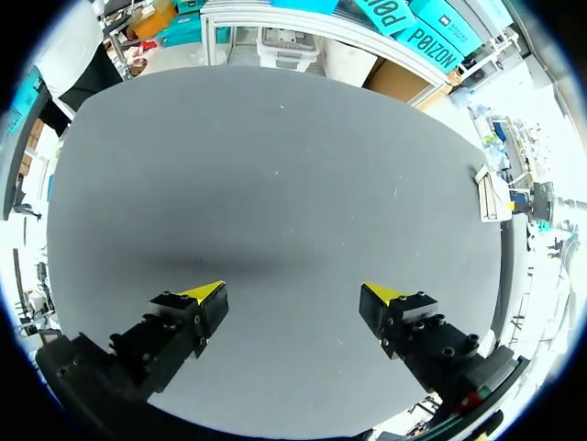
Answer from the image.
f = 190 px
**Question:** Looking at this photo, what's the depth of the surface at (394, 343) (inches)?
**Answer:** 2.5 inches.

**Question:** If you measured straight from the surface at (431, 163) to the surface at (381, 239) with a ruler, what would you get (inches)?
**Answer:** 8.2 inches.

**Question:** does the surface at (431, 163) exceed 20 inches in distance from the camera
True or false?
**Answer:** False.

